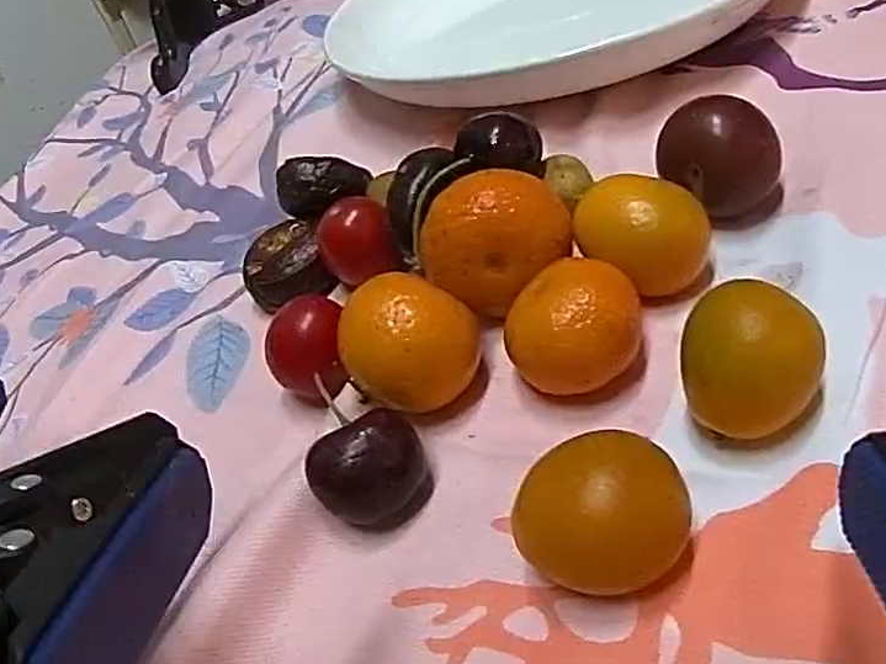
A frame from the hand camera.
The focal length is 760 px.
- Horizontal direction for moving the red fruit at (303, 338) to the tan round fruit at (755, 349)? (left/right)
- Right
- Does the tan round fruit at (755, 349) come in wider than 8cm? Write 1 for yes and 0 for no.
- 0
